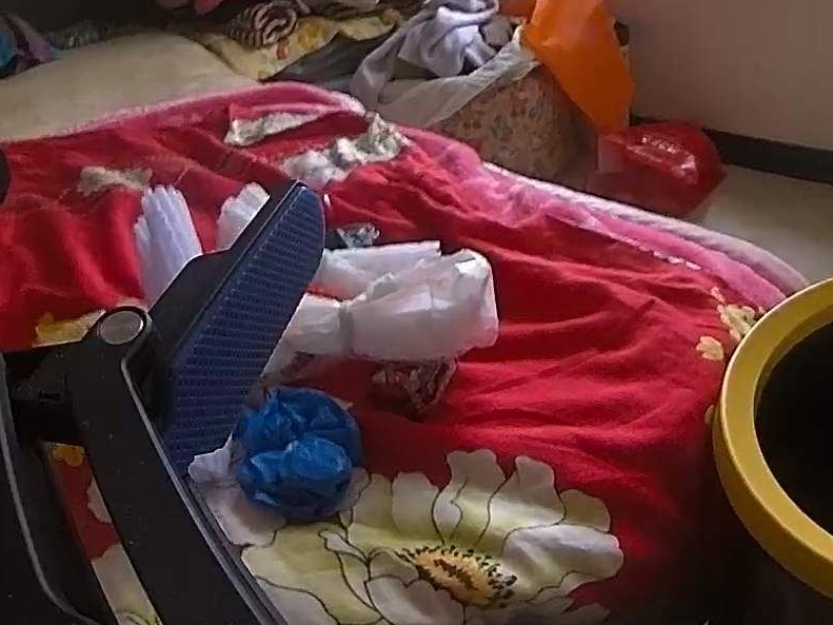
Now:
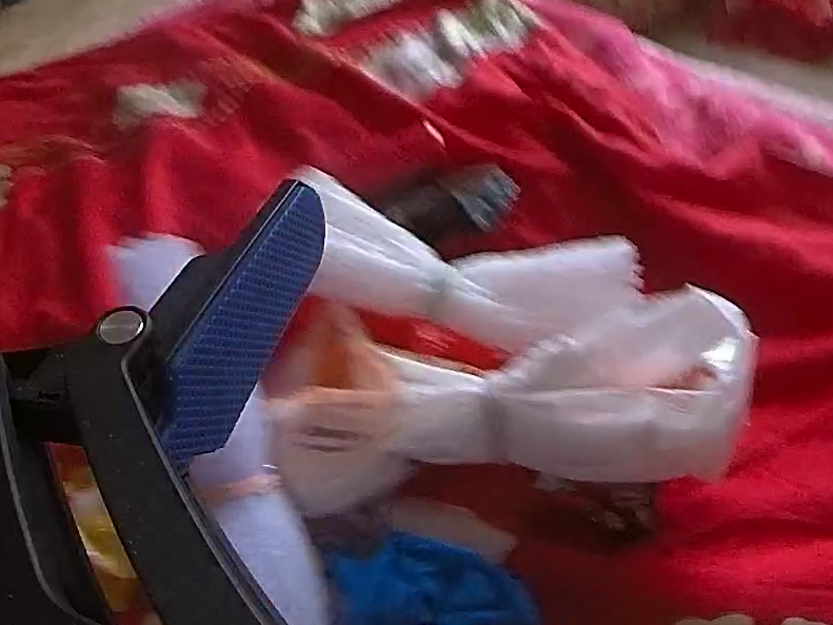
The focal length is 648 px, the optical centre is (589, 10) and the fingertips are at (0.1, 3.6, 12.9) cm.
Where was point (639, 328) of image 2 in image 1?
[430, 268]
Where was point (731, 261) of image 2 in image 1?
[509, 273]
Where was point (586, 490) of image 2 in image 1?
[401, 380]
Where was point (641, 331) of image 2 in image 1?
[431, 269]
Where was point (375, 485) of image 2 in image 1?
[273, 372]
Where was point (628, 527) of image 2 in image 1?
[424, 399]
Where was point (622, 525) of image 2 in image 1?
[421, 400]
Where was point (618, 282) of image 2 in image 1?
[426, 259]
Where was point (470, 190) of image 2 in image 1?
[348, 233]
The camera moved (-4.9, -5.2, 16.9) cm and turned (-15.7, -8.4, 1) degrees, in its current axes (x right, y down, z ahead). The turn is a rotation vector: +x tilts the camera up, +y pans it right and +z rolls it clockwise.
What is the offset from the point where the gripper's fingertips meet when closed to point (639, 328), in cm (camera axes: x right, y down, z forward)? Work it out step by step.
Match in image 1: (430, 268)
Lens distortion: large, but it mostly cancels out here
Corrected for the turn = (430, 268) rotated by (15.7, 8.4, -1) degrees = (538, 76)
Parallax in y = 76 - 328 = -252 px
Pixels from centre = 76 - 10 = 66 px
Depth = (focal length * move down - pixels from centre * move ahead) / parallax = (648 * (-5.2) - 66 * 16.9) / (-252) = (-3369.6 - 1115.4) / (-252) = -4485 / (-252) = 17.8 cm
Right of the camera ~ 1.5 cm
Down from the camera ~ 9.6 cm
Offset = (right, down, depth) - fingertips = (1.5, 9.6, 17.8) - (0.1, 3.6, 12.9) = (1.4, 6.0, 4.9) cm
Would the fingertips close on that exact spot? no
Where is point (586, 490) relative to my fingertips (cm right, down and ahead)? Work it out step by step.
Match in image 1: (401, 380)
Lens distortion: too large to triangulate
Depth ~ 17.4 cm
Right of the camera ~ -0.1 cm
Down from the camera ~ 16.2 cm
Offset = (right, down, depth) - fingertips = (-0.1, 16.2, 17.4) - (0.1, 3.6, 12.9) = (-0.2, 12.6, 4.5) cm
Would the fingertips close on that exact spot? no
